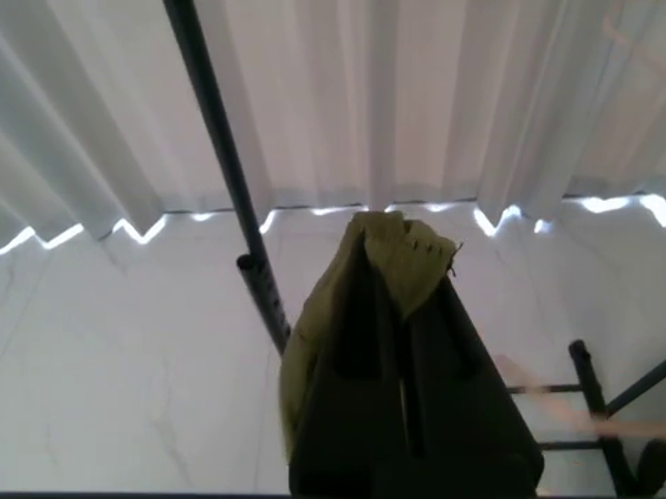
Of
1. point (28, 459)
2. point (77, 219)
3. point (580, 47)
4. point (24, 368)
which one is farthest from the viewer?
point (77, 219)

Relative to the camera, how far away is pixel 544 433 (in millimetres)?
1093

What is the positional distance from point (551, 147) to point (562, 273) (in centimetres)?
39.2

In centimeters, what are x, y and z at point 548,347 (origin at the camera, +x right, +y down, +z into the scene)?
(60.5, 27.4, 122.7)

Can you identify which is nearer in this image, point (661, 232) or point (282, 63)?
point (282, 63)

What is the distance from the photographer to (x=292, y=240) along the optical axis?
1.522 meters

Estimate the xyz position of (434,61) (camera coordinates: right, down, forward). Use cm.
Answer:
(25.8, -47.2, 111.5)

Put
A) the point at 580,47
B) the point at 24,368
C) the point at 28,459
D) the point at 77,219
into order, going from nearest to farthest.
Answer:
1. the point at 580,47
2. the point at 28,459
3. the point at 24,368
4. the point at 77,219

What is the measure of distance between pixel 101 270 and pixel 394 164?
3.348 ft

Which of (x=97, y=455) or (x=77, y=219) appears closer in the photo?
(x=97, y=455)

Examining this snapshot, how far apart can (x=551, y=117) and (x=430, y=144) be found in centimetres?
33.6

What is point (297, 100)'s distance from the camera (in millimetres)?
1230

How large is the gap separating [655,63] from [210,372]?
4.649ft

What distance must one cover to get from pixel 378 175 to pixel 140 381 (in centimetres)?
91.0

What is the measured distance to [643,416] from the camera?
1.096 metres

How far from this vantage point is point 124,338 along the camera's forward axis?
4.431ft

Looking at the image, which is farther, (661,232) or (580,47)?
(661,232)

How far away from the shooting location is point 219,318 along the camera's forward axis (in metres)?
1.367

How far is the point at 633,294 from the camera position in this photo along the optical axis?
130.3 centimetres

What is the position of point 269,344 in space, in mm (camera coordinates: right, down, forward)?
(-178, 274, 1300)

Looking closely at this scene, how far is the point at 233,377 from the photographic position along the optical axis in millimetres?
1251

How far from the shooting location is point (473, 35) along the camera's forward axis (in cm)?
105.1

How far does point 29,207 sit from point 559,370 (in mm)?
1699
